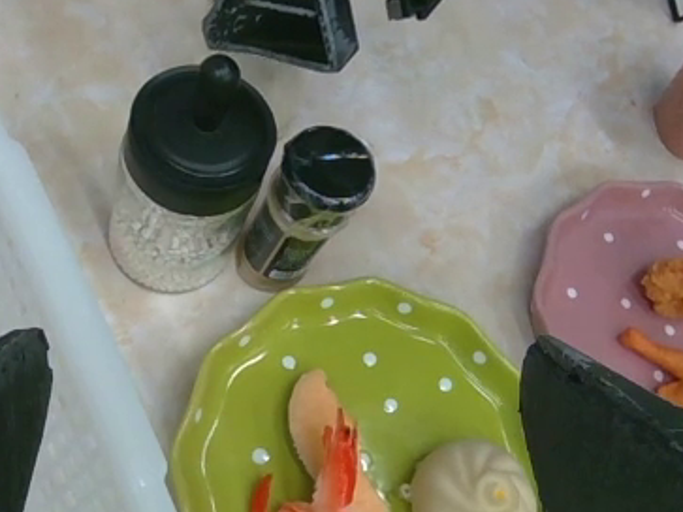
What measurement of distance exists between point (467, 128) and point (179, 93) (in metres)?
0.243

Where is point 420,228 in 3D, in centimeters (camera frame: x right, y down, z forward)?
(4.5, -1.6, 47.9)

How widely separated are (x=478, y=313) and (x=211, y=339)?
0.506ft

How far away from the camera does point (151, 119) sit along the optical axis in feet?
1.062

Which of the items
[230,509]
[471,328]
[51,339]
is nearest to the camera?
[51,339]

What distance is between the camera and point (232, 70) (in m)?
0.304

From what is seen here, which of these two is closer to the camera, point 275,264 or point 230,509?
point 230,509

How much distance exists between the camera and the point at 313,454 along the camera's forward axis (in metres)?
0.375

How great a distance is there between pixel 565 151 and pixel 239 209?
0.885 ft

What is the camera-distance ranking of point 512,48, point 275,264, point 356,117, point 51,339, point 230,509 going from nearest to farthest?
point 51,339
point 230,509
point 275,264
point 356,117
point 512,48

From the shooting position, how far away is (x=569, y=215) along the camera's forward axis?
1.608ft

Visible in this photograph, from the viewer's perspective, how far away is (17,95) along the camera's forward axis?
17.06 inches

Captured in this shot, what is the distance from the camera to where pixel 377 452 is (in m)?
0.402

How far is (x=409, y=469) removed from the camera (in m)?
0.404

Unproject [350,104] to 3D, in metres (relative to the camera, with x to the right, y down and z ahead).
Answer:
(0.005, -0.093, 0.503)

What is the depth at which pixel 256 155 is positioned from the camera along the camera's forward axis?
33.7cm

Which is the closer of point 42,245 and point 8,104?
point 42,245

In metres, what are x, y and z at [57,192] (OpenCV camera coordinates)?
(-0.150, -0.033, 0.416)

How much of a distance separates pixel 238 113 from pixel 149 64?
0.524 feet

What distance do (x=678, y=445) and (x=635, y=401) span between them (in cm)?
1.5

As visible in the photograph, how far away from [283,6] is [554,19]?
1.055 ft

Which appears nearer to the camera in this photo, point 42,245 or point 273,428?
point 42,245

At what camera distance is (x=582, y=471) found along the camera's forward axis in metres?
0.122
